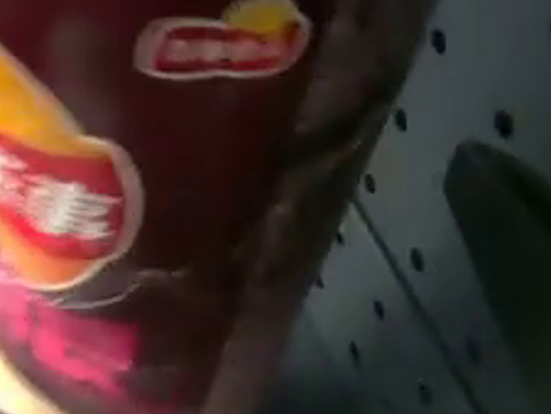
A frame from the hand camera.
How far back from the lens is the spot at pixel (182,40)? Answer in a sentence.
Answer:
The depth at the spot at pixel (182,40) is 76 mm.
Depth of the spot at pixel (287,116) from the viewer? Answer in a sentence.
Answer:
Measured from the camera, the spot at pixel (287,116) is 91 mm away.
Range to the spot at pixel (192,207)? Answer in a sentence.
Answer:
In this image, the depth of the spot at pixel (192,207) is roughly 101 mm.
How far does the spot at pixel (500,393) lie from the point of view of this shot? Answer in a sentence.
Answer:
The estimated depth of the spot at pixel (500,393) from the camera is 192 mm.
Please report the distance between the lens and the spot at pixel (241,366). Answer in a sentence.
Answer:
Seen from the camera, the spot at pixel (241,366) lies at a depth of 146 mm.
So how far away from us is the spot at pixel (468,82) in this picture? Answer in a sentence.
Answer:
Relative to the camera, the spot at pixel (468,82) sits at a depth of 181 mm.
